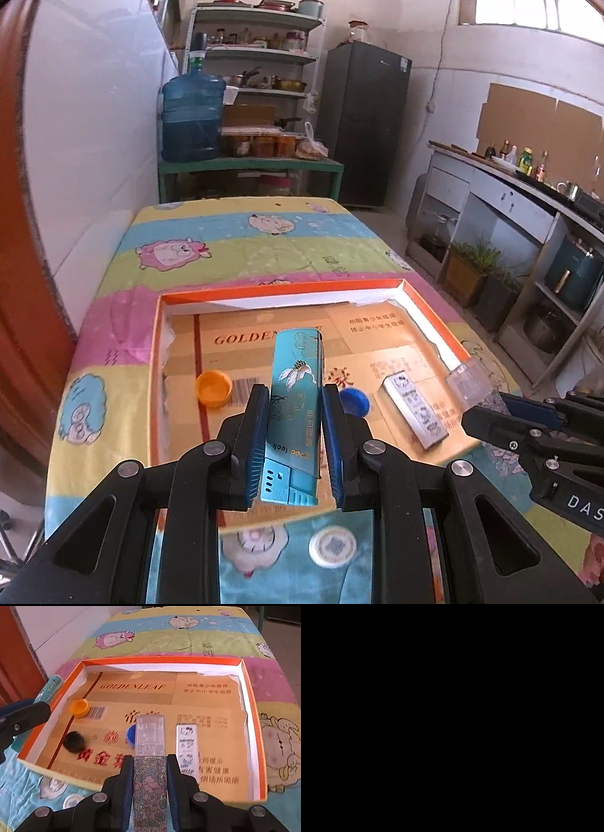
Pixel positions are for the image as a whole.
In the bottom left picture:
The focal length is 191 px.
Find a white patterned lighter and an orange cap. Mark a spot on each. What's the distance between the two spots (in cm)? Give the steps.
White patterned lighter: at (187, 746), depth ~ 21.1 cm
Orange cap: at (79, 708), depth ~ 28.4 cm
Offset in the image plane ~ 16.0 cm
Depth offset = 28.4 - 21.1 = 7.3 cm
Straight-line distance = sqrt(offset in the image plane**2 + depth offset**2) = sqrt(16.0**2 + 7.3**2) = 17.6 cm
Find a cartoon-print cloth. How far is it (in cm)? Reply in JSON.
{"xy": [183, 631], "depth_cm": 45.7}
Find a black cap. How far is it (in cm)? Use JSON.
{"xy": [73, 741], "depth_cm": 24.1}
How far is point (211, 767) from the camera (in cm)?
20.2
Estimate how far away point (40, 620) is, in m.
0.351
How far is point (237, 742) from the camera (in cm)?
21.7
